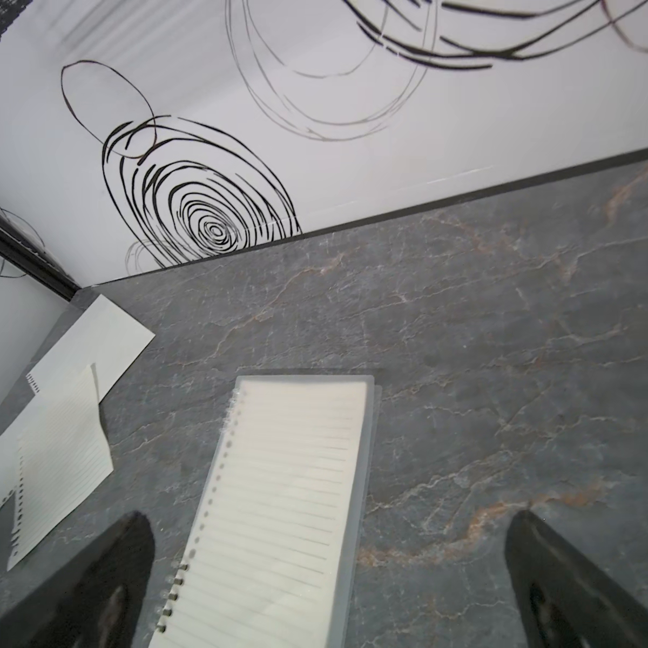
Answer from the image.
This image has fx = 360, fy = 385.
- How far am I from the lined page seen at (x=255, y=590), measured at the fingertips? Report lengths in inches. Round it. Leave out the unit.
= 9
